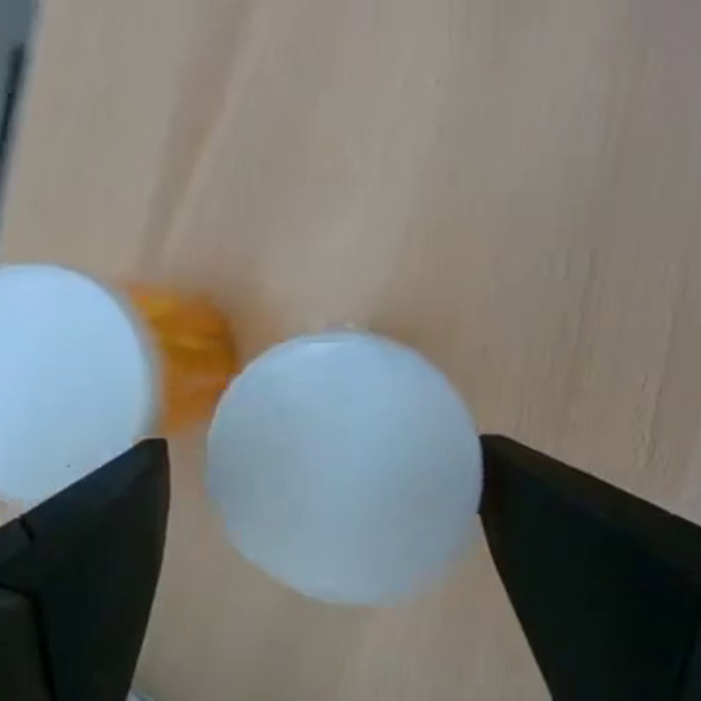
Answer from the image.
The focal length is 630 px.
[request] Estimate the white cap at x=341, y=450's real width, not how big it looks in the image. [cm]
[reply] ~4.1 cm
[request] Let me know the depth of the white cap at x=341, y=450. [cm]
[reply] ~9.3 cm
